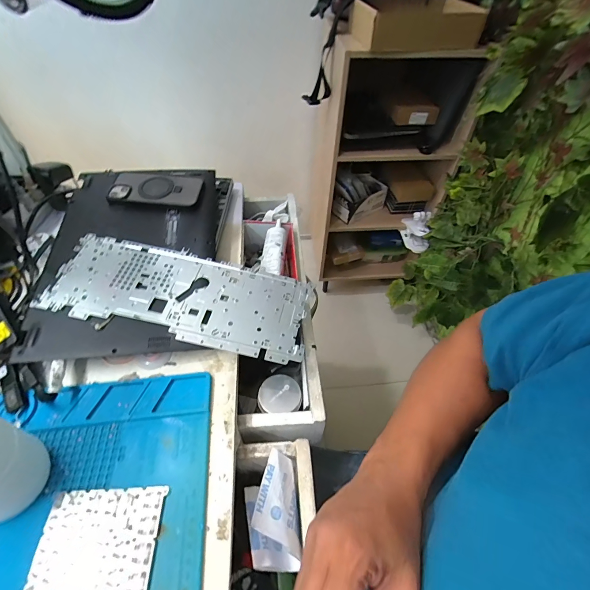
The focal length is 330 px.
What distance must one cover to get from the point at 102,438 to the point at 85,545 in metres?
0.10

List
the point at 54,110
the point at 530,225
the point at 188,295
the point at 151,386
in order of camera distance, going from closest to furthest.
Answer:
the point at 151,386
the point at 188,295
the point at 530,225
the point at 54,110

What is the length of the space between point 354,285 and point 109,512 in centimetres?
123.8

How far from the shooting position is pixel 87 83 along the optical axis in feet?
4.49

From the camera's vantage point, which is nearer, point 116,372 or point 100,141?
point 116,372

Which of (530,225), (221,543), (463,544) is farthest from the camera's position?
(530,225)

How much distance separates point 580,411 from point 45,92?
194.4 centimetres

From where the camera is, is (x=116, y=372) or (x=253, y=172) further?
(x=253, y=172)

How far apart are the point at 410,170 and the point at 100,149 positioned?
1.43 m

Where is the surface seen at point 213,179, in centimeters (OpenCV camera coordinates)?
(-15.4, -21.9, 61.9)

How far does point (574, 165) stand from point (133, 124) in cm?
161.0

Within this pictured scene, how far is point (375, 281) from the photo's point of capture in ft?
4.70

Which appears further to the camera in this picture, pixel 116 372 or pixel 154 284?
pixel 154 284

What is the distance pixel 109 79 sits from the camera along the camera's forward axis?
53.15 inches

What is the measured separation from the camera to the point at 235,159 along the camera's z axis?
1516mm

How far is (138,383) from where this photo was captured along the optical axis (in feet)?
1.30

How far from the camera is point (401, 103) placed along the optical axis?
96.9 centimetres

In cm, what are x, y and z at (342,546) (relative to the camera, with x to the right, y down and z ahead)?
(3.3, 17.6, 22.9)

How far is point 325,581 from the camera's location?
0.727ft

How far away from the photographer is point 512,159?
82.1cm

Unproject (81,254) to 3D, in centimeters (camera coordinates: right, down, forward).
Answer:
(-30.9, -5.9, 47.3)

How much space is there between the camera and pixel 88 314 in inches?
16.37

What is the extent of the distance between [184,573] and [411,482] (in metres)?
0.21
